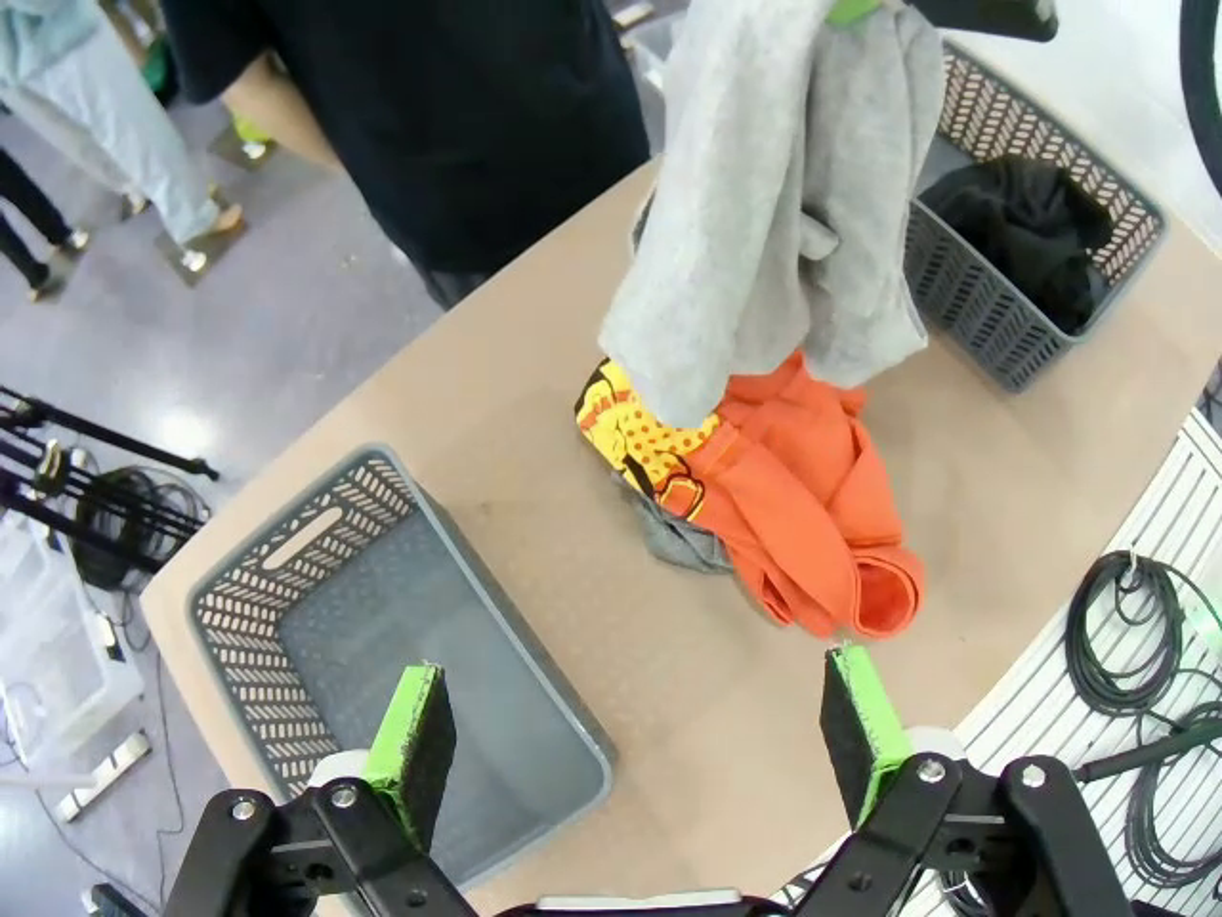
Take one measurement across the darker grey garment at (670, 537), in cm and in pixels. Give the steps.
Actual span ≈ 8.7 cm
Edge pixels: (638, 519), (730, 571)
Span in the image = √((730 − 638)² + (571 − 519)²) = 106 px
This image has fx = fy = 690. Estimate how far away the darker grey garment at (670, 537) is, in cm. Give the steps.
Depth = focal length × actual span ÷ span in the image = 690 × 8.7 ÷ 106 = 56.6 cm
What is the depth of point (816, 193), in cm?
32.0
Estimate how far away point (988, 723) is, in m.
0.610
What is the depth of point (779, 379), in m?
0.519
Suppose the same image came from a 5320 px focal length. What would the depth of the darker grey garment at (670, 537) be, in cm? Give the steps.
Depth = focal length × actual span ÷ span in the image = 5320 × 8.7 ÷ 106 = 436.6 cm
